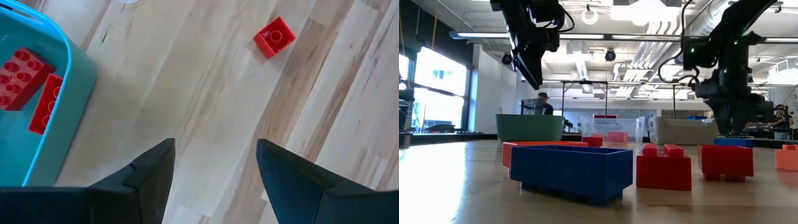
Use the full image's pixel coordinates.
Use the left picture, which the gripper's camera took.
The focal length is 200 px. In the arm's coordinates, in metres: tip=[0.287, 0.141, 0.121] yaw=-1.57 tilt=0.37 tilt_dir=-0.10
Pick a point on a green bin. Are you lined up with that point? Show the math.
Green bin: at (59, 118)
Where the gripper would land: (205, 132)
Error right in the picture ≈ -0.131 m
Error up in the picture ≈ 0.018 m
Picture right, in the arm's axes = (cos(yaw), sin(yaw)) = (cos(-1.57), sin(-1.57)) = (0.001, -1.000)
Picture up, in the arm's axes = (-sin(yaw), cos(yaw)) = (1.000, 0.001)
Move = error right × picture right + error up × picture up = -0.131 × (0.001, -1.000) + 0.018 × (1.000, 0.001) = (0.018, 0.131) m
New position = tip + move = (0.287, 0.141) + (0.018, 0.131) = (0.305, 0.272) m
Distance to move = √(0.018² + 0.131²) = 0.132 m
Lined up (within 0.02 m)? 0.132 ≥ 0.02, so no
